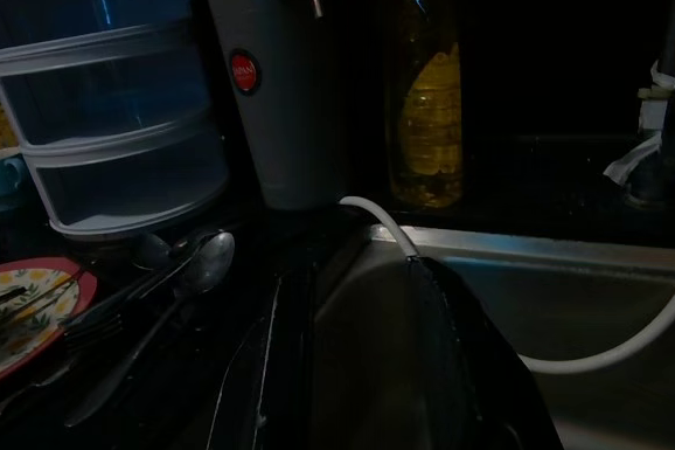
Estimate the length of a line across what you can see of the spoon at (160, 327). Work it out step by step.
True size ≈ 16.8 cm
Opposite edges: (93, 414), (232, 236)
Apparent size = √((232 - 93)² + (414 - 236)²) = 226 px
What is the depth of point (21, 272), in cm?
44.2
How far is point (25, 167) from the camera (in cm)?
63.4
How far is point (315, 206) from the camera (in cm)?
49.3
